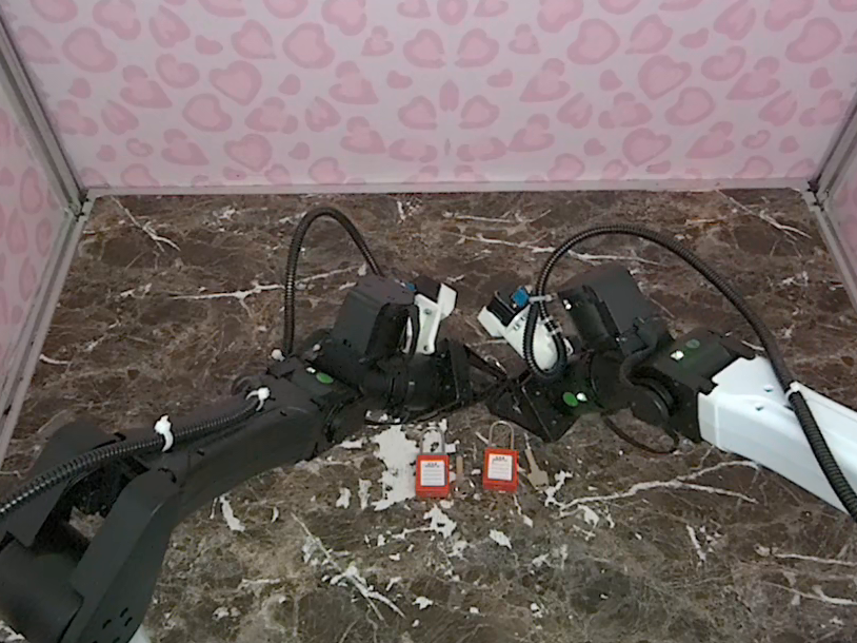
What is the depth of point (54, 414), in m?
0.990
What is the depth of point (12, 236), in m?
1.114
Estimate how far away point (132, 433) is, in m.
0.517
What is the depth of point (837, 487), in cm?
47.5
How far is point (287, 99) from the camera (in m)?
1.141
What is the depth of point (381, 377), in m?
0.739
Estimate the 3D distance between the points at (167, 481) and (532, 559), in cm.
52.1
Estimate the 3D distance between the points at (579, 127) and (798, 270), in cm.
37.4
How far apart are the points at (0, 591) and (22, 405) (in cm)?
59.2
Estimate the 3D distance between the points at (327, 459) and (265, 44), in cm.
55.2
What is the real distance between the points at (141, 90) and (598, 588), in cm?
87.8
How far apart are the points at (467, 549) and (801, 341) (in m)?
0.536
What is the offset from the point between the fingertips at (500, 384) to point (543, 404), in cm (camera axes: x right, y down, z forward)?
2.8, 0.1, -10.9
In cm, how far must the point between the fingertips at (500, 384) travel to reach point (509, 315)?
13.1
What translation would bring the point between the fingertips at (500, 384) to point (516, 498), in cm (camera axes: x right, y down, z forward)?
2.5, 14.2, 6.2
